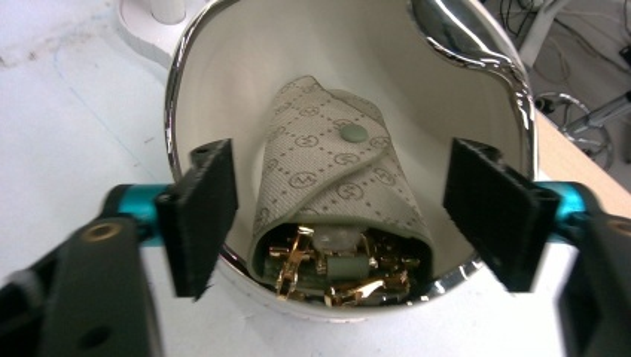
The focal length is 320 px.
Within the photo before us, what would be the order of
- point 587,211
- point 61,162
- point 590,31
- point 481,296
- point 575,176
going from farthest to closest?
1. point 590,31
2. point 575,176
3. point 481,296
4. point 61,162
5. point 587,211

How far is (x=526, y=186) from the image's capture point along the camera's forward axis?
0.246 ft

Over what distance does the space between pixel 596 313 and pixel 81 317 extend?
0.084 meters

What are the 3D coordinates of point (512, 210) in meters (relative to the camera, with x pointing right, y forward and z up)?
(0.047, 0.076, -0.008)

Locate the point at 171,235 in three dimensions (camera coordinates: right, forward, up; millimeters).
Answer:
(-31, 70, -12)

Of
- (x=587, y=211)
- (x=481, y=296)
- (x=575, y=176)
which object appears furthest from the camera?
(x=575, y=176)

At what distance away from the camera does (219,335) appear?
15.4 centimetres

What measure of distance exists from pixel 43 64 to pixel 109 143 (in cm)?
6.3

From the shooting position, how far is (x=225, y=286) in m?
0.163

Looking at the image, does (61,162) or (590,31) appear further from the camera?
(590,31)

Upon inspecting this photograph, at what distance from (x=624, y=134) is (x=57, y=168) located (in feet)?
5.157

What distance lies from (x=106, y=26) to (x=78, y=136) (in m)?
0.079

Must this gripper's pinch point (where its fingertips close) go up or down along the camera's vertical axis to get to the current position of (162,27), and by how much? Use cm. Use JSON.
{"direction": "up", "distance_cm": 9.8}

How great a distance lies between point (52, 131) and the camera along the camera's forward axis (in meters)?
0.172

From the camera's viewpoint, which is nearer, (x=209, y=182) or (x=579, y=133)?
(x=209, y=182)

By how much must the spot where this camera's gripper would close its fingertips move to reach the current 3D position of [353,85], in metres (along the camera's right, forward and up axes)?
(0.010, 0.043, 0.051)

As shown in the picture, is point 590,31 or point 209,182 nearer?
point 209,182

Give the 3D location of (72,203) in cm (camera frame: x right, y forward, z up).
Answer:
(-12.2, 16.1, -1.3)

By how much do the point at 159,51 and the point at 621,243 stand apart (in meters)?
0.218

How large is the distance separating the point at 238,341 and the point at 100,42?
0.632ft

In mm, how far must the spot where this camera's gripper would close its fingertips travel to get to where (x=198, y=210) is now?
52

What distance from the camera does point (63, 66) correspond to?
0.186 meters

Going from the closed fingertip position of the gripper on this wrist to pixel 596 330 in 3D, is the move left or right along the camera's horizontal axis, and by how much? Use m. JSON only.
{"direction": "right", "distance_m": 0.040}

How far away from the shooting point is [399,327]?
17.5 centimetres

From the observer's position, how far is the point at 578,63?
128.3 cm

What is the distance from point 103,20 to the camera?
0.667ft

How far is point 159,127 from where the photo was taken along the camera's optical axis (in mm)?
186
